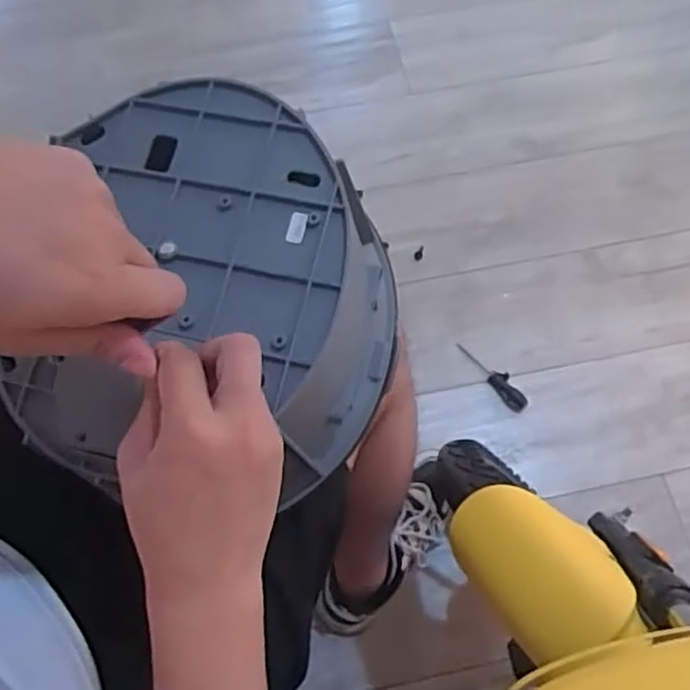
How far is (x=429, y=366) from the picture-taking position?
110.6cm

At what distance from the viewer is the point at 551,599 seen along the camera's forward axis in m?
0.618

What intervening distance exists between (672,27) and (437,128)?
1.733ft

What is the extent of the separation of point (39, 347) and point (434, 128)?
1.097 m

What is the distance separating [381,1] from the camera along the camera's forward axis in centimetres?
137.4

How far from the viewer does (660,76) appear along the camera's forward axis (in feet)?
4.317

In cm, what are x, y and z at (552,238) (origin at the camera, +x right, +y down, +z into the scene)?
(36.1, -18.5, 119.6)

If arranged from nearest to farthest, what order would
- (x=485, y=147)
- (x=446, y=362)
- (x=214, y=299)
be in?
(x=214, y=299) → (x=446, y=362) → (x=485, y=147)

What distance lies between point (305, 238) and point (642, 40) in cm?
123.0

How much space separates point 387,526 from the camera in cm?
72.0

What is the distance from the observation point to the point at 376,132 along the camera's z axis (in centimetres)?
126.0

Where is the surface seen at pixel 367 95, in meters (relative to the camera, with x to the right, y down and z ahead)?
(0.043, -0.473, 1.302)

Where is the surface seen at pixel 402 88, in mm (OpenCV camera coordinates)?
(109, -489, 1310)

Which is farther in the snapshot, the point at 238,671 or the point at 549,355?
the point at 549,355

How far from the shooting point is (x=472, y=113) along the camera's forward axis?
128.0 cm

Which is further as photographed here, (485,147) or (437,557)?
(485,147)

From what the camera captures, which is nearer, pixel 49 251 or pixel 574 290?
pixel 49 251

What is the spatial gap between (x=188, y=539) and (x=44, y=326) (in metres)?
0.123

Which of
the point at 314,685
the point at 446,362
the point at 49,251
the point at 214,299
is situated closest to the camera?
the point at 49,251

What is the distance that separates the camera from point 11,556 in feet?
1.570

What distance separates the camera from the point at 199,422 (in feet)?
1.037

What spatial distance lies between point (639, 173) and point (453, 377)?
0.520 m

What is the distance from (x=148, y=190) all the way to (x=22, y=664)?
29.9 centimetres
